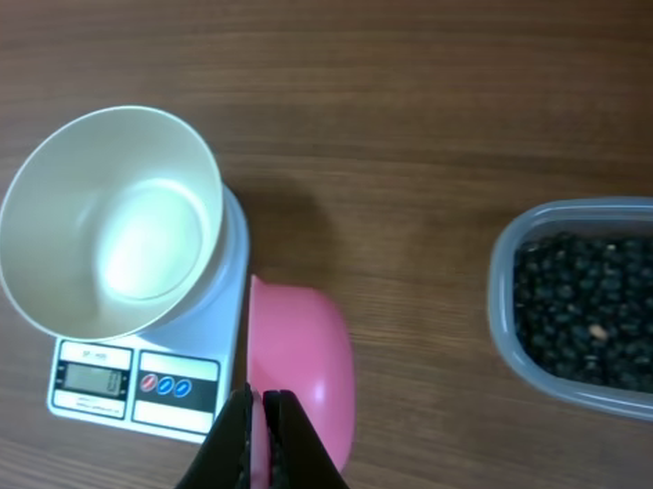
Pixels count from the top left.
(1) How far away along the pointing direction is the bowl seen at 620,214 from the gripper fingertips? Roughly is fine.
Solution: Close to 18cm.
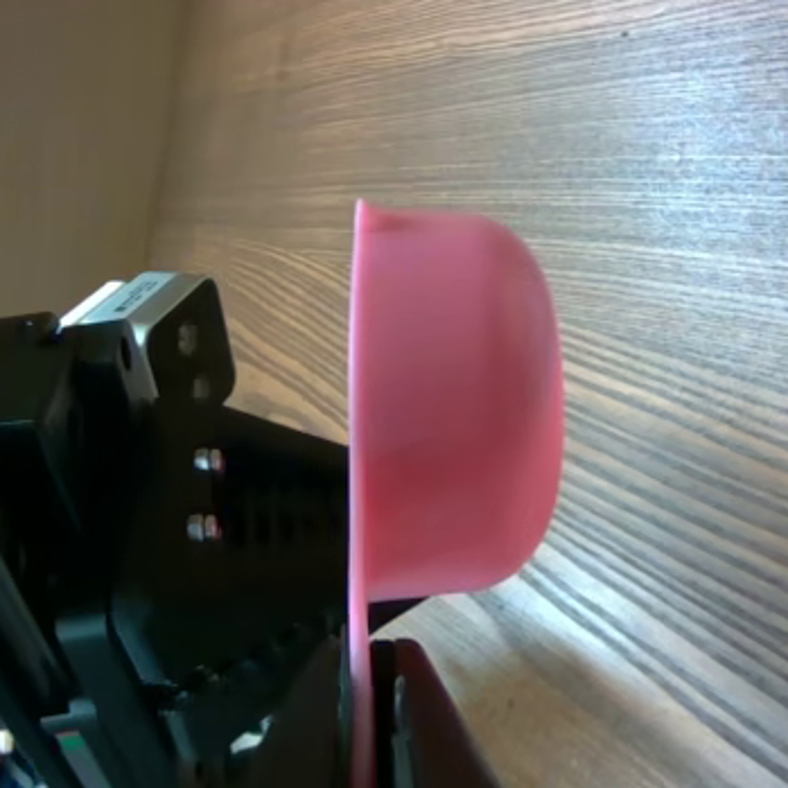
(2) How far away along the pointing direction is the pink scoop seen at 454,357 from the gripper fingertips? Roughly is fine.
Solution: Close to 3cm.
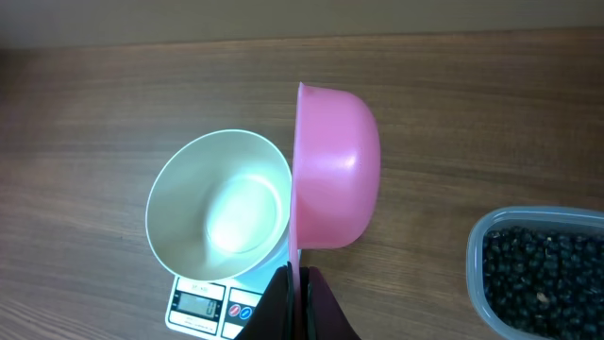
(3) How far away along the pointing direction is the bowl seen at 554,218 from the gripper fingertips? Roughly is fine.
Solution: Close to 16cm.
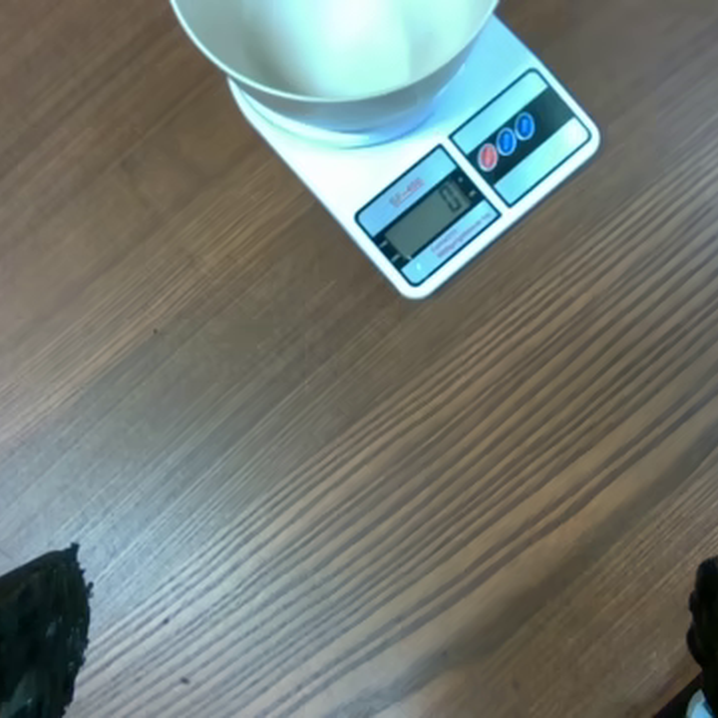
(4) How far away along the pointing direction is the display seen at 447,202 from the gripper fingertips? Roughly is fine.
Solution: Close to 30cm.
